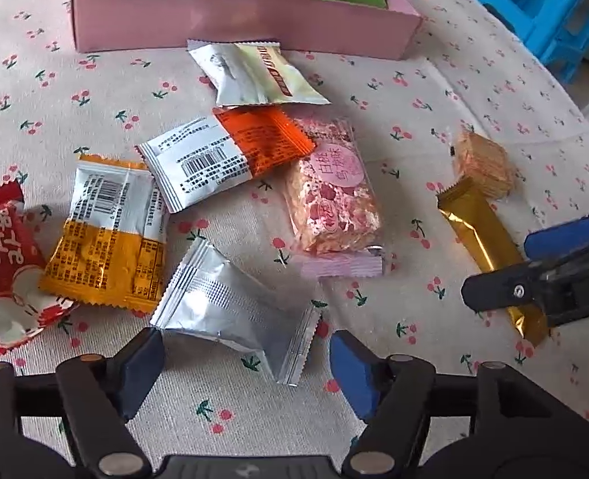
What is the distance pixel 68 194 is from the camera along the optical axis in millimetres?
175

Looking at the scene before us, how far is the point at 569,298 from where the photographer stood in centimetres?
12.7

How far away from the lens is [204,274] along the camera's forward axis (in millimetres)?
153

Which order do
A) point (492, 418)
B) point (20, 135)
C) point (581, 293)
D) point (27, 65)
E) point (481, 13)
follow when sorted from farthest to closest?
1. point (481, 13)
2. point (27, 65)
3. point (20, 135)
4. point (581, 293)
5. point (492, 418)

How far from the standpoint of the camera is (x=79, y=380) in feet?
0.269

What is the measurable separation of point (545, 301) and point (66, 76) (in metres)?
0.261

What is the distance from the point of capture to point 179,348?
157mm

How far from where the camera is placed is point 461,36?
0.393m

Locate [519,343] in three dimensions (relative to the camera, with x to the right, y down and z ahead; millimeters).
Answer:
(128, 57, 211)

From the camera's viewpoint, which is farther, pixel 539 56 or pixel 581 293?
pixel 539 56

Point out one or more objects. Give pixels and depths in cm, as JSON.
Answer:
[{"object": "orange packet", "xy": [107, 241], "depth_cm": 15.8}, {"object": "pink box", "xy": [238, 23], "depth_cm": 24.6}, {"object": "pink rice bar", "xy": [331, 200], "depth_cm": 19.0}, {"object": "silver packet", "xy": [231, 303], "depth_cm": 14.9}, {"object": "white-and-orange packet", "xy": [226, 160], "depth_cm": 18.7}]

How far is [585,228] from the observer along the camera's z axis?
0.216 m

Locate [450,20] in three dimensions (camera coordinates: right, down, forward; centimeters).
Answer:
(18.0, -23.9, 40.6)

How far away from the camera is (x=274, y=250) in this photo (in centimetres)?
19.2

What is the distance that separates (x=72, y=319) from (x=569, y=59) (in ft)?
5.261

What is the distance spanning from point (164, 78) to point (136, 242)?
4.54 inches

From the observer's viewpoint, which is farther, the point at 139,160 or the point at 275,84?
the point at 275,84

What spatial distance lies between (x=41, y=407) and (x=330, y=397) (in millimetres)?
114
